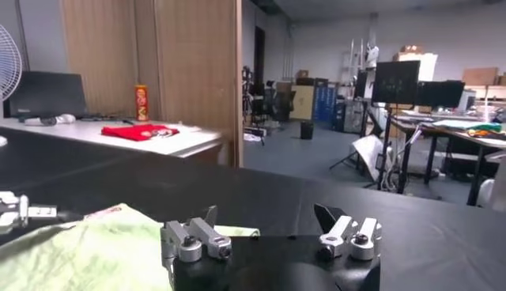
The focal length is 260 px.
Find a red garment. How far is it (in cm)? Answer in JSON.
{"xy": [139, 133], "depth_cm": 106.8}
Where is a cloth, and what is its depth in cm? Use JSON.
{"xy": [99, 253], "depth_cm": 31.2}
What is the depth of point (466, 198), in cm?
252.7
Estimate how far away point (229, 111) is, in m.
1.627
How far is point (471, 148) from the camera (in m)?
3.146
